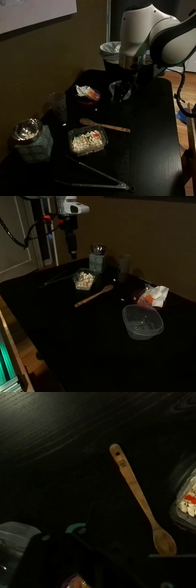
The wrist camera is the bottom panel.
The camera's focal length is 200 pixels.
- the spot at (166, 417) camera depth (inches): 14
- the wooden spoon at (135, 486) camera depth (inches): 16
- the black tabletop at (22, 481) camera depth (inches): 18
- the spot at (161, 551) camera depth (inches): 18
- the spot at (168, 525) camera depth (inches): 17
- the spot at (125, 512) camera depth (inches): 18
